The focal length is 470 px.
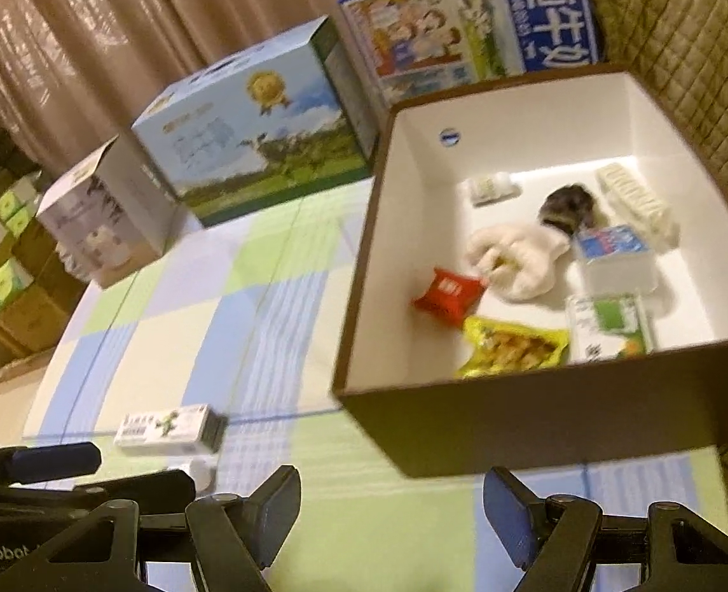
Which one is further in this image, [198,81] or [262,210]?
[262,210]

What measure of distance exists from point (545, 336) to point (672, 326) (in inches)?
4.08

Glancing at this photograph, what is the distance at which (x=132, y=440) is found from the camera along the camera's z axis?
0.42m

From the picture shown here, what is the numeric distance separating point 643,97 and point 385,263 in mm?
292

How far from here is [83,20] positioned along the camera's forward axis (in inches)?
47.83

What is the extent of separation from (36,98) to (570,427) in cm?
203.7

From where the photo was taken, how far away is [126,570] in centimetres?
5.8

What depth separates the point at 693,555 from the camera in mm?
61

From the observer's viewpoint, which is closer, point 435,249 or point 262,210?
point 435,249

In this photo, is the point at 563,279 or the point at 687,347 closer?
the point at 687,347

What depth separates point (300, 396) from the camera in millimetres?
404

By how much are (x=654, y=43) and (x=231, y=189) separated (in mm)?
603

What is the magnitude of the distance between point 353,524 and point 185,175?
20.39 inches

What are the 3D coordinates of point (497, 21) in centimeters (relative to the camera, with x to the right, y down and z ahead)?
(14.3, -31.7, 46.0)

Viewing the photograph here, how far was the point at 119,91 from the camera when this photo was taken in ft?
4.72

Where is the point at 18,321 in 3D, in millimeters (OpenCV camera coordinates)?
(-1058, 37, 1169)

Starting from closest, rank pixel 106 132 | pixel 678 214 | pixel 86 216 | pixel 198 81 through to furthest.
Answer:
pixel 678 214, pixel 198 81, pixel 86 216, pixel 106 132

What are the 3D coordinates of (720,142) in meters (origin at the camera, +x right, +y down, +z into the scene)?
(0.508, -0.247, 0.522)

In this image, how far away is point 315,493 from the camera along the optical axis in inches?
13.09

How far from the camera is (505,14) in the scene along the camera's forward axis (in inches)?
17.72

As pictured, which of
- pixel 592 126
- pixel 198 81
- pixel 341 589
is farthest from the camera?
pixel 198 81

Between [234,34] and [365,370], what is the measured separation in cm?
145.1

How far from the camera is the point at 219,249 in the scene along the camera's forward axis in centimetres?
63.2
